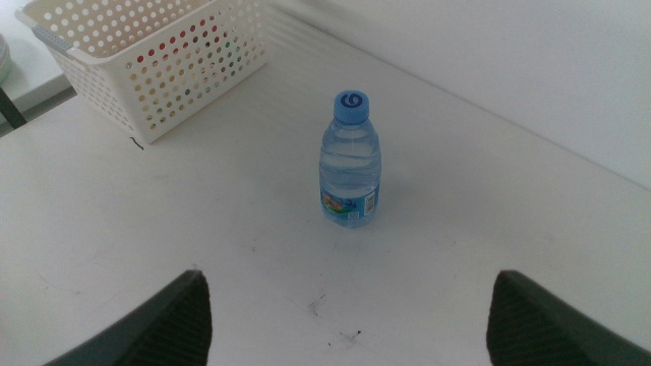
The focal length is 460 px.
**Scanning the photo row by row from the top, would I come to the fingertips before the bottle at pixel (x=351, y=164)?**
no

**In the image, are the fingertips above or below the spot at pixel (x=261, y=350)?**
above

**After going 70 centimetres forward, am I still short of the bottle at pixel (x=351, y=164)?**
no

